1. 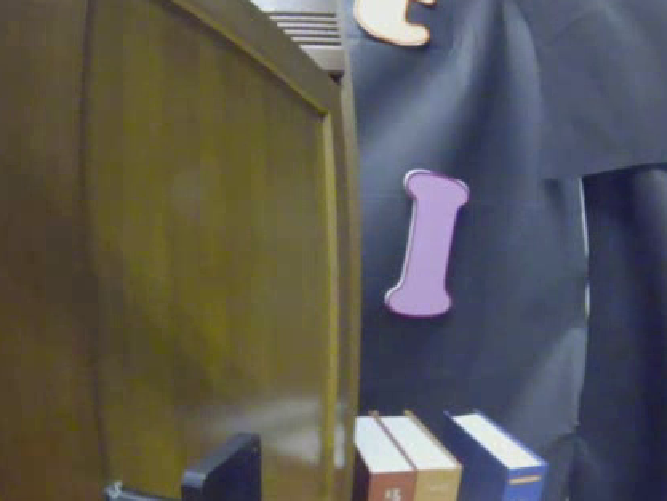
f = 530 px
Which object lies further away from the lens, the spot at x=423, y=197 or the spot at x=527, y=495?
The spot at x=423, y=197.
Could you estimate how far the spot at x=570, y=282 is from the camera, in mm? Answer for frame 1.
468 mm.
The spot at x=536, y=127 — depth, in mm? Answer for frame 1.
483 mm.
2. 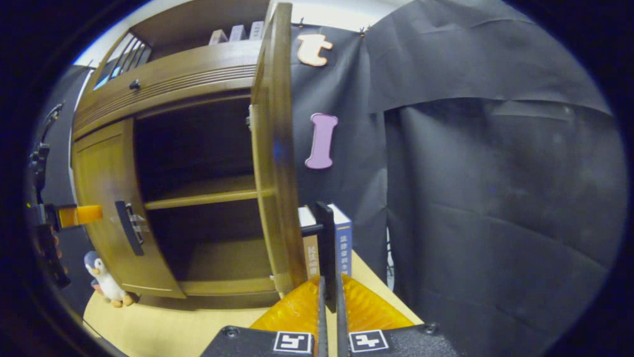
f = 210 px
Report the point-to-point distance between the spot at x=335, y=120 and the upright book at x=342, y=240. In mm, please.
354 mm.
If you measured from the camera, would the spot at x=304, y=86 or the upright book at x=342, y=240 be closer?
The upright book at x=342, y=240.
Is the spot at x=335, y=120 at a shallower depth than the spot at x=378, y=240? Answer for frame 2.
Yep.
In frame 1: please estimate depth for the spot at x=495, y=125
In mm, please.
474 mm.
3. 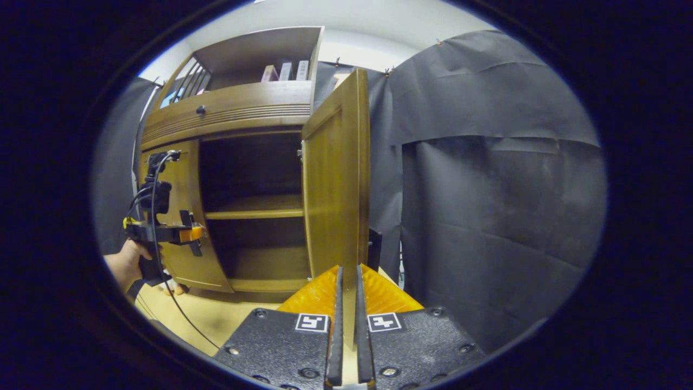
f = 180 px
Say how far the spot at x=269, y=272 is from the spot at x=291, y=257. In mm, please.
121 mm.
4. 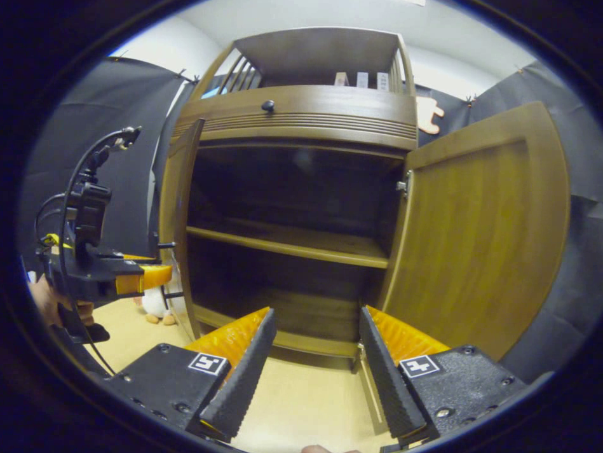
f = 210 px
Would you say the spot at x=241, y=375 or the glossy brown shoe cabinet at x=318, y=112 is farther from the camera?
The glossy brown shoe cabinet at x=318, y=112.
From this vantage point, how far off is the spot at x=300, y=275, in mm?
673 mm.
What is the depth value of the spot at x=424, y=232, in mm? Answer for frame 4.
213 mm.
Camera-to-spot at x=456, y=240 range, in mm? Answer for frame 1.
454 mm.
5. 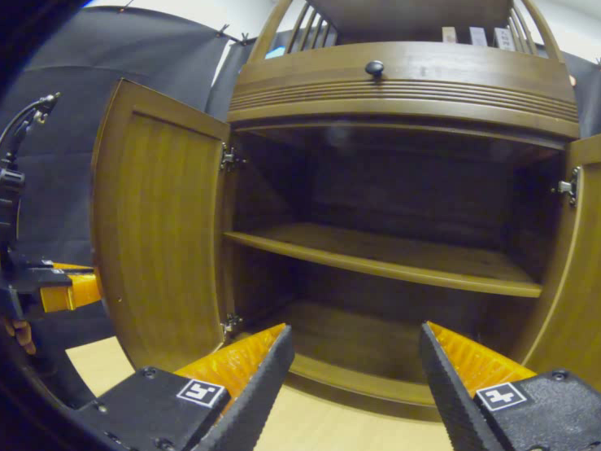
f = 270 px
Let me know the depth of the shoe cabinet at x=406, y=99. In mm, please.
253 mm.
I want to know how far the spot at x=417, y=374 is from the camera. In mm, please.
378 mm.
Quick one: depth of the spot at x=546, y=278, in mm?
201 mm.
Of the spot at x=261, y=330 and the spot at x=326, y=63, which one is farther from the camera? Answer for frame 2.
The spot at x=326, y=63.
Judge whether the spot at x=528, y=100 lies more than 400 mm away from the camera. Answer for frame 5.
Nope.
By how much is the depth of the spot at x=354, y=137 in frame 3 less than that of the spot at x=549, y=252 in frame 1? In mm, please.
347 mm.
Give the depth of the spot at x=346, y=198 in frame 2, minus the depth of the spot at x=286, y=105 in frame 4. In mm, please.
184 mm.
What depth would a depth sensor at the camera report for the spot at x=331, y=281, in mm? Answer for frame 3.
111 mm.
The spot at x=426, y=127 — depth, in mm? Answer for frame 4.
733 mm.
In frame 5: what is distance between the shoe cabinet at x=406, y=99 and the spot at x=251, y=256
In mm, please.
424 mm.
